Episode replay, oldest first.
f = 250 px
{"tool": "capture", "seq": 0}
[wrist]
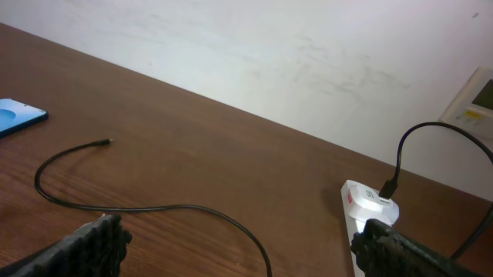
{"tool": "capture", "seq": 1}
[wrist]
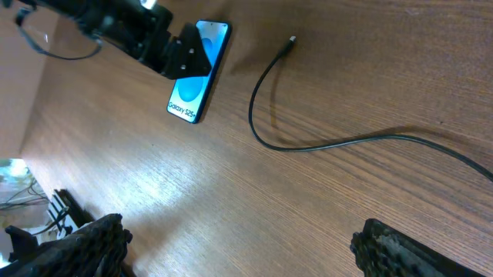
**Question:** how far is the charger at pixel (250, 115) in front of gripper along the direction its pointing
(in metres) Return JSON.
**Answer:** {"estimate_m": 0.228}

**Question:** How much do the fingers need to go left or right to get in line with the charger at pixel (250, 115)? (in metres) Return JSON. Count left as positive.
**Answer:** {"left_m": -0.007}

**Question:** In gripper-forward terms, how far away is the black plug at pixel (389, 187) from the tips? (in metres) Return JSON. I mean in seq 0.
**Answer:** {"estimate_m": 0.223}

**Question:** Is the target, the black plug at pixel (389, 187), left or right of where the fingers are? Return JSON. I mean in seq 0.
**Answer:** {"estimate": "right"}

